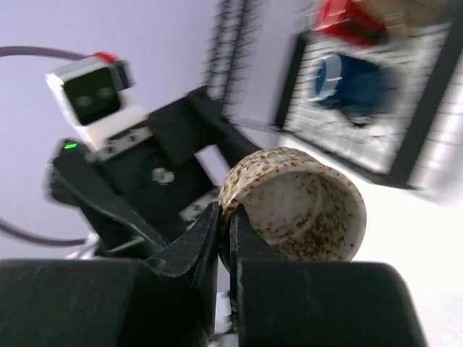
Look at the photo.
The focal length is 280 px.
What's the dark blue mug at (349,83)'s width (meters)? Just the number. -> 0.103
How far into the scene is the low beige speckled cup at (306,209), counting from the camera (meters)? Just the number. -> 0.170
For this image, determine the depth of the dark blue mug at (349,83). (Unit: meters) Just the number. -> 0.402
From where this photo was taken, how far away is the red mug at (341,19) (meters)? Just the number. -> 0.404
